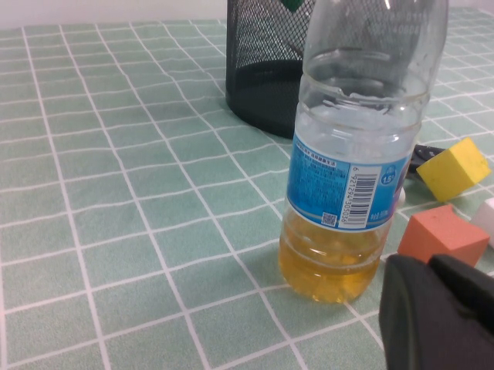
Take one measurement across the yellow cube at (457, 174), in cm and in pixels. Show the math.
Physical span: about 3.4 cm
Edge pixels: (443, 151), (466, 189)
Span in pixels = sqrt((466 - 443)^2 + (189 - 151)^2) = 44 px
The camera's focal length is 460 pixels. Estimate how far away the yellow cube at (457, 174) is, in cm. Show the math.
Depth = focal length * physical span / span in pixels = 460 * 3.4 / 44 = 35.5 cm
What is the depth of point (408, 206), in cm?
38.1
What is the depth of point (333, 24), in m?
0.208
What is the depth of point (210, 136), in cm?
44.8
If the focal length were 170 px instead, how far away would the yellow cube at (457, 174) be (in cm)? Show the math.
Depth = focal length * physical span / span in pixels = 170 * 3.4 / 44 = 13.1 cm
